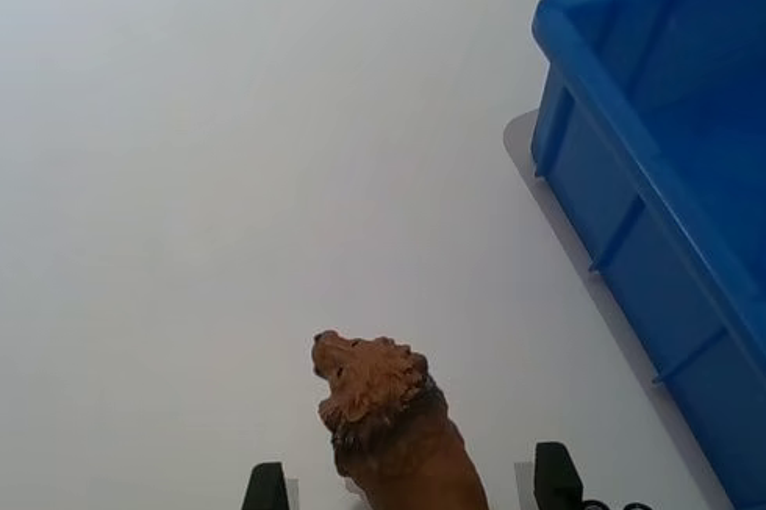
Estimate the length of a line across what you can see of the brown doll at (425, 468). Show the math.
True size ≈ 2.6 cm
Endpoints: (366, 496), (464, 451)
Size in pixels = sqrt((464 - 366)^2 + (496 - 451)^2) = 108 px
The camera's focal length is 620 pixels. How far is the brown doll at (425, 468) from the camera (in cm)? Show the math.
Depth = focal length * true size / size in pixels = 620 * 2.6 / 108 = 14.9 cm
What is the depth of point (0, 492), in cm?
19.7
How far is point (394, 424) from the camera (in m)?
0.14
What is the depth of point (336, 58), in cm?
28.5
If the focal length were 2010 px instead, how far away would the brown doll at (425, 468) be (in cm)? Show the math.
Depth = focal length * true size / size in pixels = 2010 * 2.6 / 108 = 48.4 cm
